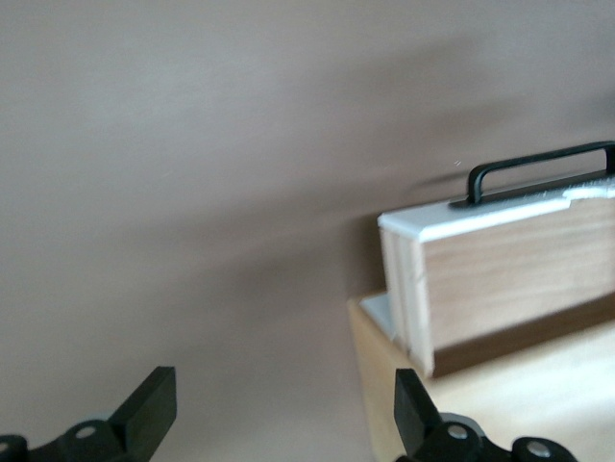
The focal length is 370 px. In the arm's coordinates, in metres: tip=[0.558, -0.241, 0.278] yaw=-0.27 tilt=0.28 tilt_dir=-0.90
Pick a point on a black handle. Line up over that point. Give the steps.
Black handle: pixel (475, 178)
Spot straight below the gripper: (244, 228)
Error right in the picture ≈ 0.206 m
Error up in the picture ≈ 0.063 m
Picture right, in the arm's axes = (cos(yaw), sin(yaw)) = (cos(-0.27), sin(-0.27)) = (0.964, -0.267)
Picture up, in the arm's axes = (-sin(yaw), cos(yaw)) = (0.267, 0.964)
Move = error right · picture right + error up · picture up = 0.206 · (0.964, -0.267) + 0.063 · (0.267, 0.964) = (0.215, 0.006) m
Goal = tip + move = (0.558, -0.241) + (0.215, 0.006) = (0.773, -0.235) m
Distance to move = √(0.215² + 0.006²) = 0.215 m
Lined up already (within 0.02 m)? 0.215 ≥ 0.02, so no
